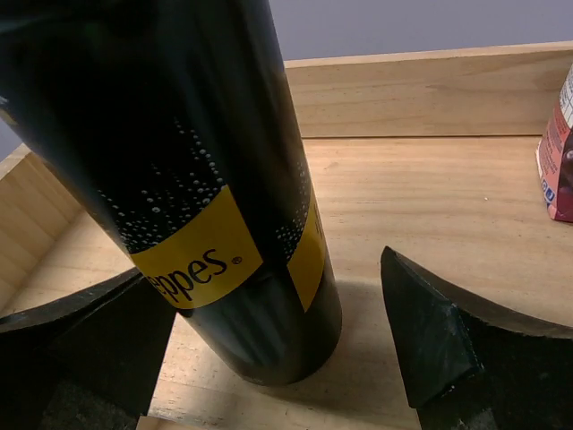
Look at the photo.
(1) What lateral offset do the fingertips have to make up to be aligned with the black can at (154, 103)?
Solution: Just about 1.8 cm left.
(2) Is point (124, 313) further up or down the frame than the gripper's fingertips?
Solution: Point (124, 313) is further down in the frame.
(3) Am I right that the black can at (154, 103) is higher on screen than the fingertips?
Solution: Yes.
